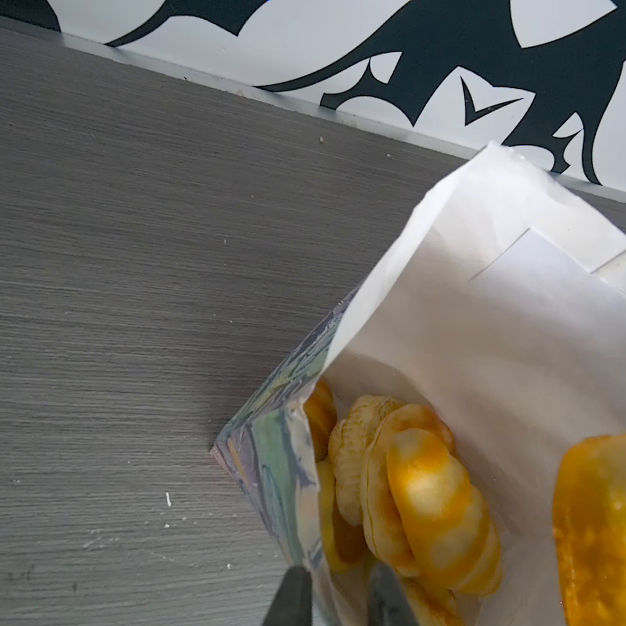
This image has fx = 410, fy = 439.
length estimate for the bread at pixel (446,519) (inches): 3.5
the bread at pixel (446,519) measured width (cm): 4.5
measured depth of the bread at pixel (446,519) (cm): 21.0
